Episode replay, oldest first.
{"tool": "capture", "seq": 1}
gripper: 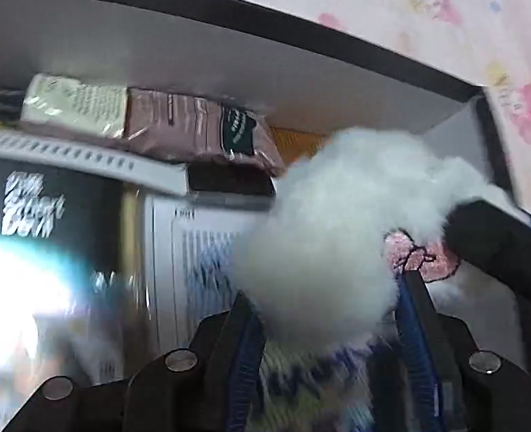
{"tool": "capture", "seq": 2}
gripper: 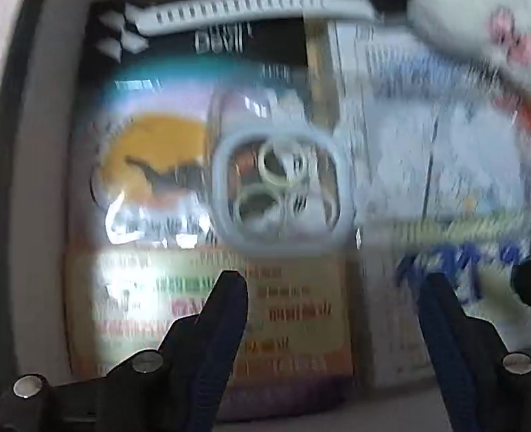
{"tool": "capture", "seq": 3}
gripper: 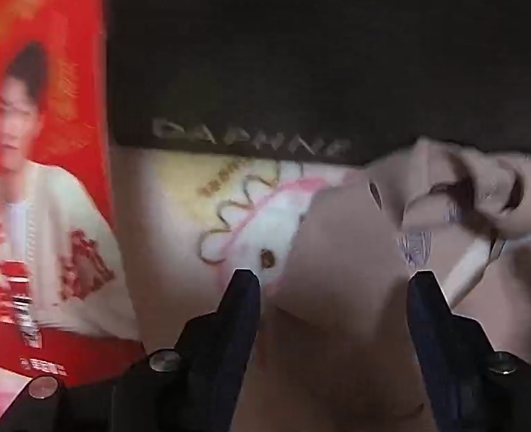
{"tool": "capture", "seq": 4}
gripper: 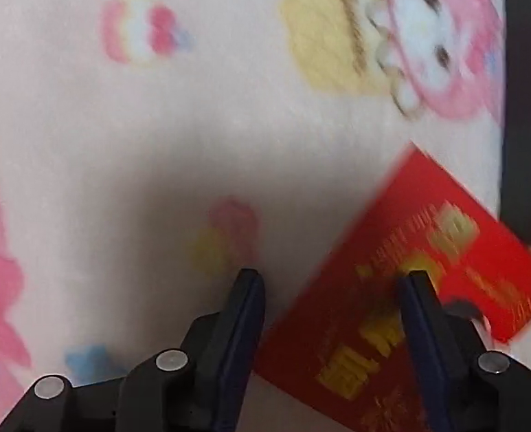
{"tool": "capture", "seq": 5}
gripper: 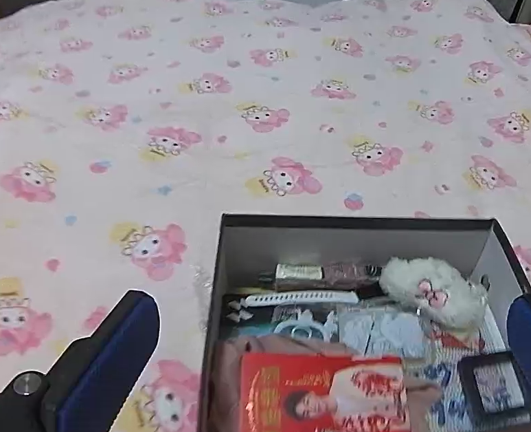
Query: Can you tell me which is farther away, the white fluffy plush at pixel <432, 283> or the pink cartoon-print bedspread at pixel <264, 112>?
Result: The pink cartoon-print bedspread sits farther back.
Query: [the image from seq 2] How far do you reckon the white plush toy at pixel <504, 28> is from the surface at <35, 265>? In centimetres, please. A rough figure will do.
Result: I'd say 22 centimeters.
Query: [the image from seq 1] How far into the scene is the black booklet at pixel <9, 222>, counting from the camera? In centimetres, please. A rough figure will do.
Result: The depth is 15 centimeters.
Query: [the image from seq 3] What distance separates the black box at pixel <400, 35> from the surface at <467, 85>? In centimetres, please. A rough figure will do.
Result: Approximately 3 centimeters.
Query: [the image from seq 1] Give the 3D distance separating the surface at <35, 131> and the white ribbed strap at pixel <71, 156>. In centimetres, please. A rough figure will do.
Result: About 2 centimeters.
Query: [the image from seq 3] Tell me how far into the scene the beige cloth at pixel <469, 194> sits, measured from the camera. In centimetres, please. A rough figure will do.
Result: 15 centimeters from the camera.
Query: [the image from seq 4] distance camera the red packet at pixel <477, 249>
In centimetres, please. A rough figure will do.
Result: Somewhere near 13 centimeters.
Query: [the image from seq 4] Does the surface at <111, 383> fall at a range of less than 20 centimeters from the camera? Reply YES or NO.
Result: YES
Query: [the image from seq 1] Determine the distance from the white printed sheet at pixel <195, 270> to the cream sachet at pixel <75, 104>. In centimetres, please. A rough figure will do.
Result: It's about 9 centimeters.
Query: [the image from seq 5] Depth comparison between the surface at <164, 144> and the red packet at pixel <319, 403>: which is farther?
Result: That would be the surface at <164, 144>.
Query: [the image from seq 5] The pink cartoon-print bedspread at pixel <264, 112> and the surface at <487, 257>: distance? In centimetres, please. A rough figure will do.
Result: ~45 centimeters
